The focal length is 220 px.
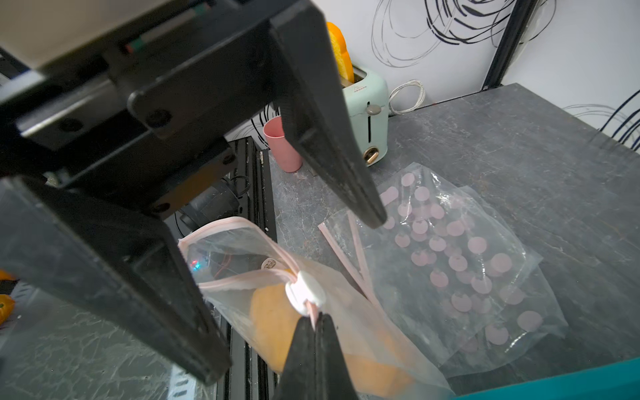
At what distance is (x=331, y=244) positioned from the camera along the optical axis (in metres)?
0.400

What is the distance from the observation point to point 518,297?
11.40 inches

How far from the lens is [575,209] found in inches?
14.70

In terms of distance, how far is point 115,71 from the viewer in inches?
2.51

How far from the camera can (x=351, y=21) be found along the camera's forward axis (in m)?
0.498

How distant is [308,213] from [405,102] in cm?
40.7

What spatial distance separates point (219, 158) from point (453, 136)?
1.853 feet

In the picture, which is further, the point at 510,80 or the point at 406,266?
the point at 510,80

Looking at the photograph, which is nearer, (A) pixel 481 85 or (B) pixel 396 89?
(B) pixel 396 89

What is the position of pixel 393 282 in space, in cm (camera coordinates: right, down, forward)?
(12.4, 12.1, 34.8)

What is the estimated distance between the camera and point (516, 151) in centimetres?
46.5

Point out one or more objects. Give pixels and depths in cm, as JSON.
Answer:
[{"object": "white slider", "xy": [304, 292], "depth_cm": 8.9}]

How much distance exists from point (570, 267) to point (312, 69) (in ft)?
1.530

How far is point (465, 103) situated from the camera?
0.586 meters

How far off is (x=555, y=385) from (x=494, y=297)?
5.29 inches

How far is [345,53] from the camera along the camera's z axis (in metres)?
0.403

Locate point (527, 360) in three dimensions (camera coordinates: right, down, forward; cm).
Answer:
(25.9, 18.2, 27.1)

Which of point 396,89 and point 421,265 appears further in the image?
point 396,89
